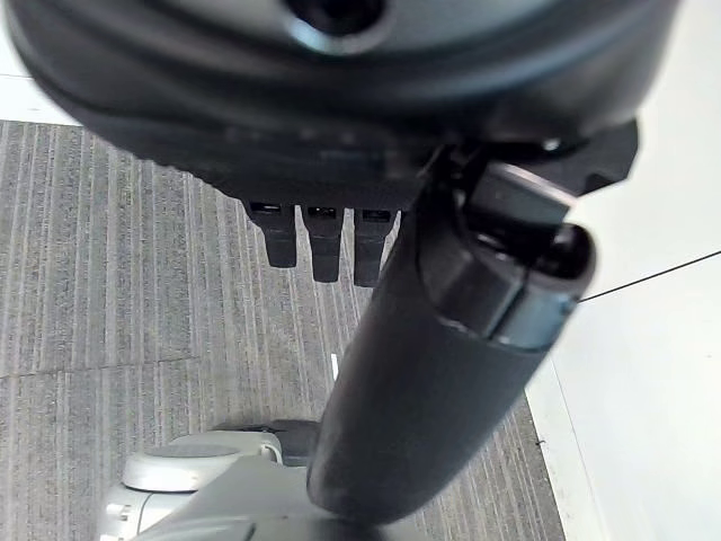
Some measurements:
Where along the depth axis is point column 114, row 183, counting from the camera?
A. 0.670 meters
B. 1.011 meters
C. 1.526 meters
A
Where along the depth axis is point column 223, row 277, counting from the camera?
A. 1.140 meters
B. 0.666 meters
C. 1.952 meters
B
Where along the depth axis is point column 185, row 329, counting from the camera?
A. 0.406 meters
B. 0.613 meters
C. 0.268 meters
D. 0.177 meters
B
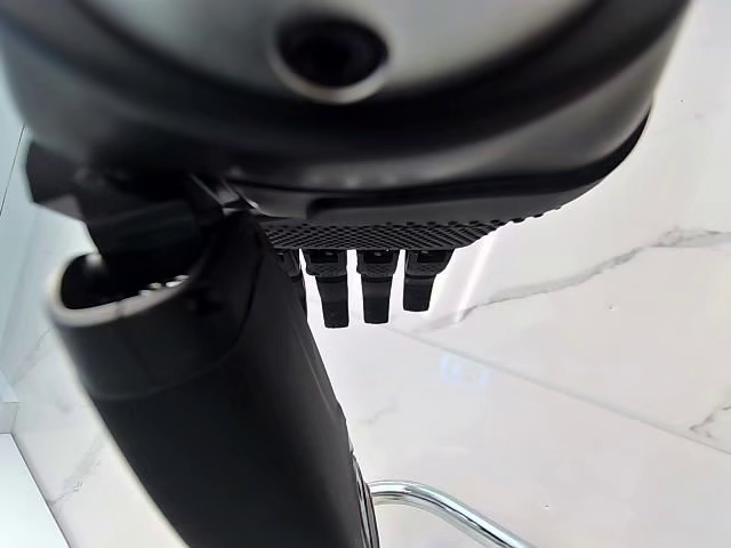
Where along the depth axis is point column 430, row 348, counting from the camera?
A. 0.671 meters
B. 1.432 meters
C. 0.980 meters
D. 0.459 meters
D
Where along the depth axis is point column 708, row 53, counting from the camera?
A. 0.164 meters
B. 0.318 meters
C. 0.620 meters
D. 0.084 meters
B
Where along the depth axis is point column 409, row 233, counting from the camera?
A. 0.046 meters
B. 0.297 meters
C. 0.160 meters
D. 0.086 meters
D
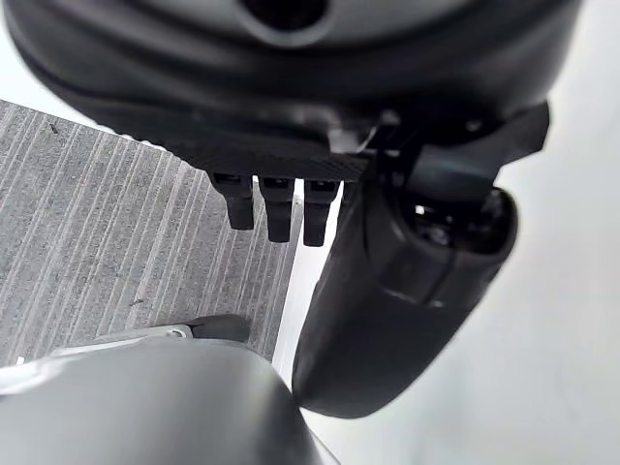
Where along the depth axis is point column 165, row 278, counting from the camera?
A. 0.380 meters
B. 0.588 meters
B
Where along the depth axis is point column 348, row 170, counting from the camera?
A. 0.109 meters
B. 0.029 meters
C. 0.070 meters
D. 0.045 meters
C
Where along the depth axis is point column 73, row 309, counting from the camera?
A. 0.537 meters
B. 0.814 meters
A
